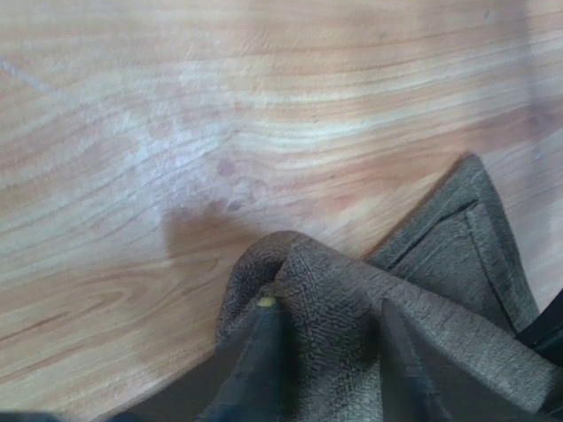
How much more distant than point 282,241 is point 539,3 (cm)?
5.9

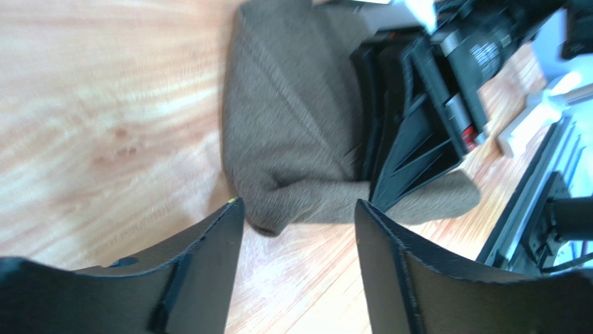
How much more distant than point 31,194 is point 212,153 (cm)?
5.2

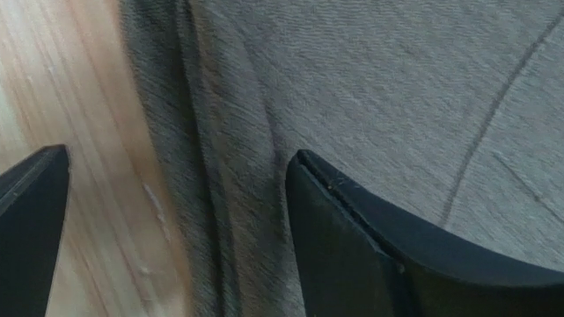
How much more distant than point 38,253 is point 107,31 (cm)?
3.0

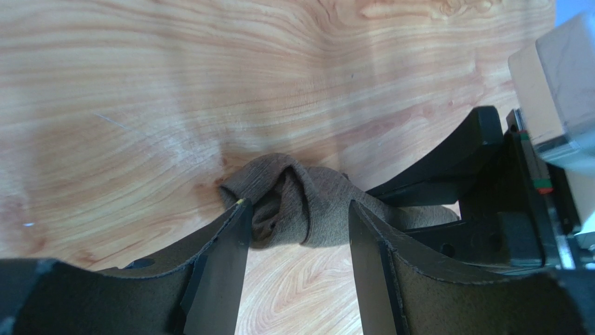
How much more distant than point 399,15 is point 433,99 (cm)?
5.2

